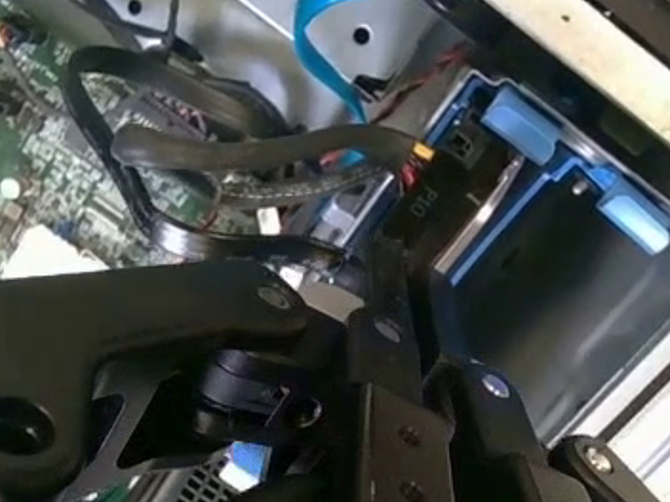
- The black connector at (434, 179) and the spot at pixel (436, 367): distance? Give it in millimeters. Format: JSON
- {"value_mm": 52}
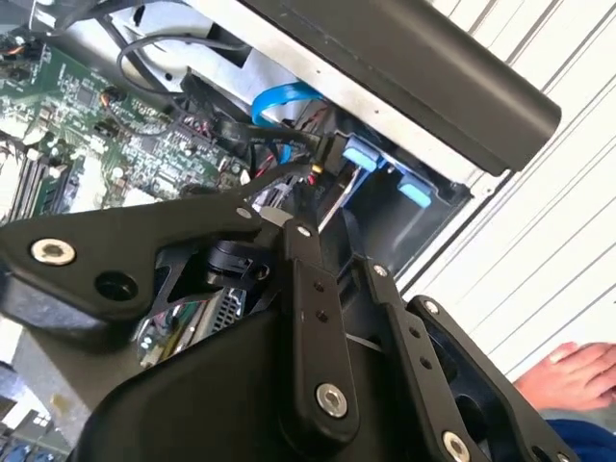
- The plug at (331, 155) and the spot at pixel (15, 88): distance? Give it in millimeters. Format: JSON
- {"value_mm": 288}
